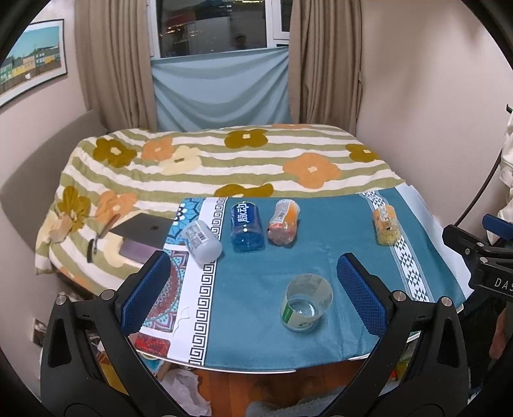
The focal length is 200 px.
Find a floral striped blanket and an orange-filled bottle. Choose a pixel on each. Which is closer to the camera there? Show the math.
Floral striped blanket: at (129, 173), depth ≈ 93.3 cm
Orange-filled bottle: at (282, 229), depth ≈ 37.0 cm
Compare the depths: 37.0 < 93.3
Closer: orange-filled bottle
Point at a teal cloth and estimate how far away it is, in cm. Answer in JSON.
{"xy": [248, 337], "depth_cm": 26.0}
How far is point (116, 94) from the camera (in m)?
1.06
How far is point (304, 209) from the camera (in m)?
0.48
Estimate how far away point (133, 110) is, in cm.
120.3
